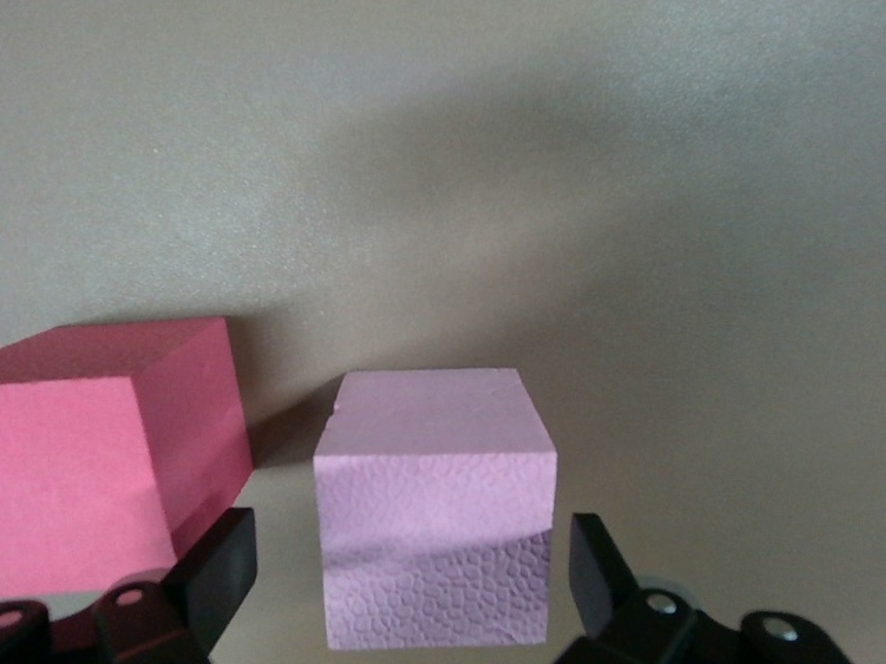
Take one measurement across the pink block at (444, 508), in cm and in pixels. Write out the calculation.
Physical size ≈ 6.0 cm
Endpoints: (317, 511), (555, 507)
Apparent size = √((555 − 317)² + (511 − 507)²) = 238 px
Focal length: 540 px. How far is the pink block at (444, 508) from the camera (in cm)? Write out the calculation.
Distance = focal length × physical size ÷ apparent size = 540 × 6.0 ÷ 238 = 13.6 cm
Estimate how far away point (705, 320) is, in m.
0.189
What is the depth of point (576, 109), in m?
0.169
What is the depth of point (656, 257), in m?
0.182
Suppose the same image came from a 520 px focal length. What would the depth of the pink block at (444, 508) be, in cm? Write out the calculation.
Distance = focal length × physical size ÷ apparent size = 520 × 6.0 ÷ 238 = 13.1 cm
